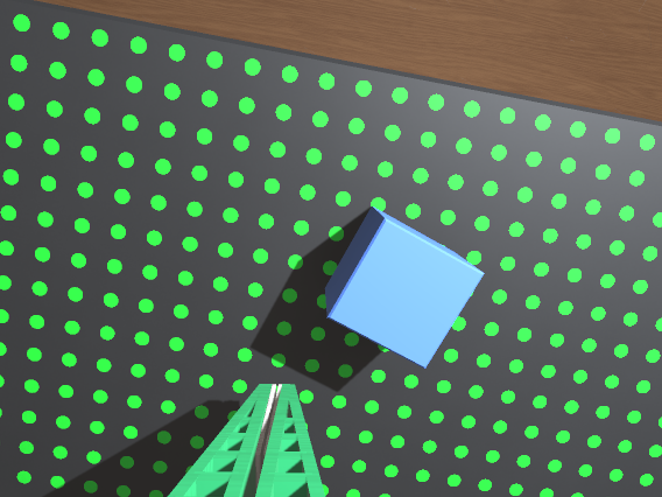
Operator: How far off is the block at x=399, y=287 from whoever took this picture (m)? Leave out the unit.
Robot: 0.163
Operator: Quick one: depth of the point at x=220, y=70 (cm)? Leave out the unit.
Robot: 18.4
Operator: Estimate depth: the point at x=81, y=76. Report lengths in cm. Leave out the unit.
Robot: 18.3
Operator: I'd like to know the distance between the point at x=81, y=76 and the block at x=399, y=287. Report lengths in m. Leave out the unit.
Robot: 0.139
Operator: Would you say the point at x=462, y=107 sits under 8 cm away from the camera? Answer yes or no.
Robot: No
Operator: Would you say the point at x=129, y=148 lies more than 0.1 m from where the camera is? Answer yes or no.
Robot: Yes
